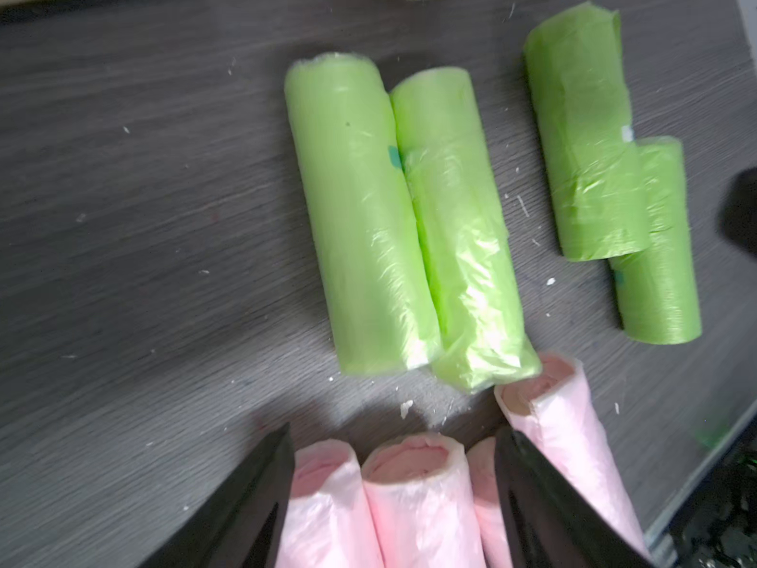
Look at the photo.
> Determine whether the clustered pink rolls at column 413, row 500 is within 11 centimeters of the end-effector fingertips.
yes
